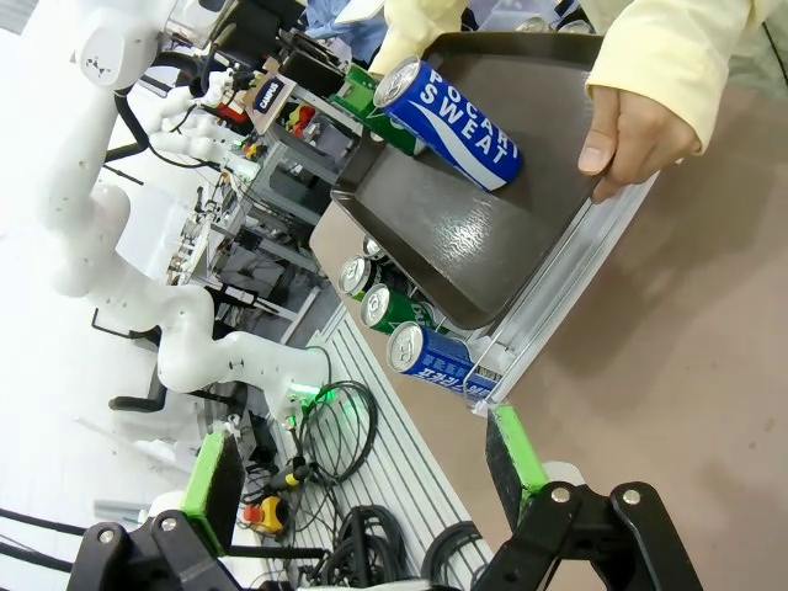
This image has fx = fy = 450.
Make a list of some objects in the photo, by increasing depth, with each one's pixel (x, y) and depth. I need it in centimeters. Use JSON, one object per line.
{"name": "blue Pocari Sweat can", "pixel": [413, 95], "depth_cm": 32.2}
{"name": "green soda can", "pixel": [356, 96], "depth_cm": 42.4}
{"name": "blue Pocari Sweat can", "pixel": [414, 350], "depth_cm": 42.6}
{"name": "silver metal rack", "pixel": [570, 266], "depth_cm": 47.8}
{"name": "green soda can", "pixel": [384, 309], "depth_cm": 48.2}
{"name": "cardboard box", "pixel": [262, 104], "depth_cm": 227.4}

